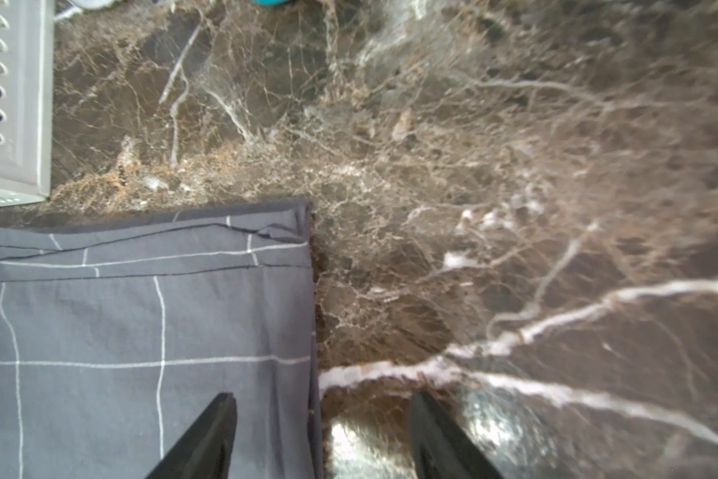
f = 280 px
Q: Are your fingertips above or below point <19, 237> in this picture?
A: below
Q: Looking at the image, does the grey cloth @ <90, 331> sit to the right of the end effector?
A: no
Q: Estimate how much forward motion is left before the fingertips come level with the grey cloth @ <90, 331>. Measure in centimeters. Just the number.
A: 5
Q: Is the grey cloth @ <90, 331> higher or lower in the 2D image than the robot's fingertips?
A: higher
